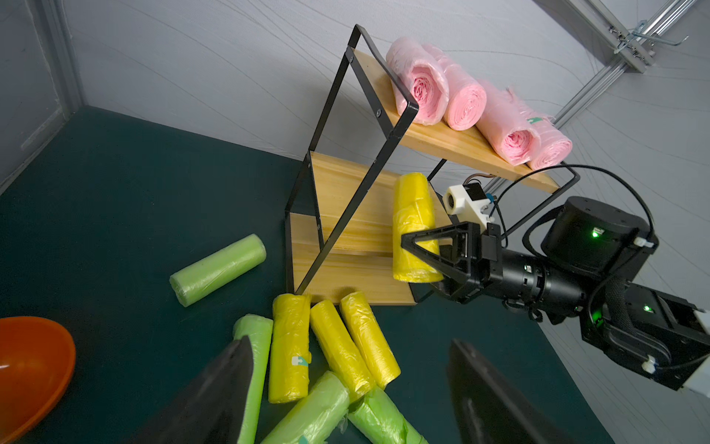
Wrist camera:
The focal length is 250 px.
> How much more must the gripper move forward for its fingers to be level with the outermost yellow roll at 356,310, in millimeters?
approx. 250 millimeters
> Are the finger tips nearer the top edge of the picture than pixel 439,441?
yes
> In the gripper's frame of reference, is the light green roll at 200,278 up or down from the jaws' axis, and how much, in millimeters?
down 153 millimeters
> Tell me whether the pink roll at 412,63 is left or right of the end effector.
right
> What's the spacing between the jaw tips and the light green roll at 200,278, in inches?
approx. 13.8 inches
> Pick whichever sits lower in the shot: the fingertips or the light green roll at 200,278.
the fingertips
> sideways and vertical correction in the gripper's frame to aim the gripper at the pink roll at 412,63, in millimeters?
right 55 millimeters, up 101 millimeters
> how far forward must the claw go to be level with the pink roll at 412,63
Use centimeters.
approx. 19.5 centimeters
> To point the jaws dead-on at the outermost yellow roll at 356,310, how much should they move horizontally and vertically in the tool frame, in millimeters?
right 8 millimeters, down 241 millimeters
